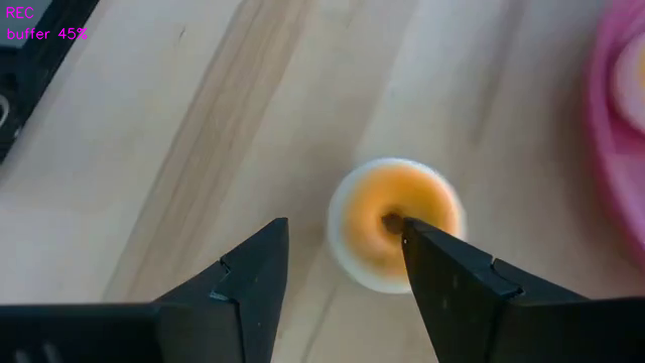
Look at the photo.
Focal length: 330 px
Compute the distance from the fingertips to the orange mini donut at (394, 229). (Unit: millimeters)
~18 millimetres

